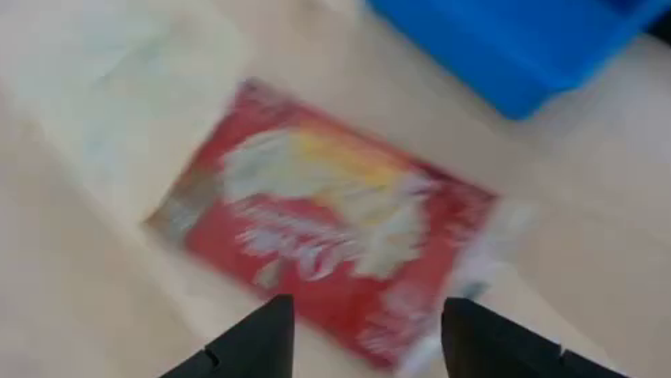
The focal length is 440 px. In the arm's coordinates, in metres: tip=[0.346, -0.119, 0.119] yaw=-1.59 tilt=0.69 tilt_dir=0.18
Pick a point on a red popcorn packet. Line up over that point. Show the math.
Red popcorn packet: pixel (317, 214)
Going straight down, the gripper lands at: (381, 342)
Offset right in the image: about -0.029 m
Offset up in the image: about 0.061 m
Image right, in the arm's axes = (cos(yaw), sin(yaw)) = (cos(-1.59), sin(-1.59)) = (-0.019, -1.000)
Image up, in the arm's axes = (-sin(yaw), cos(yaw)) = (1.000, -0.019)
Move = offset right * image right + offset up * image up = -0.029 * (-0.019, -1.000) + 0.061 * (1.000, -0.019) = (0.062, 0.028) m
Target = tip + move = (0.346, -0.119) + (0.062, 0.028) = (0.408, -0.091) m
Distance to move = sqrt(0.062^2 + 0.028^2) = 0.068 m
Already lined up (within 0.02 m)? 0.068 >= 0.02, so no
